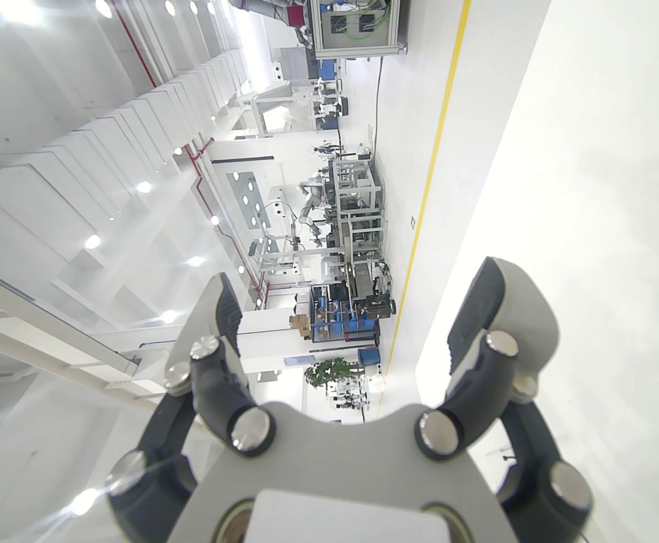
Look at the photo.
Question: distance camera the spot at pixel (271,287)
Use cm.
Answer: 845

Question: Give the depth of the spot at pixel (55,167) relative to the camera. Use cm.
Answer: 328

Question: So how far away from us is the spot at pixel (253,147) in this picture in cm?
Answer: 715

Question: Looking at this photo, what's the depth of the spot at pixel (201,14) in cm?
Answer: 604

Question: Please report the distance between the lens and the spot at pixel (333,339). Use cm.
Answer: 633

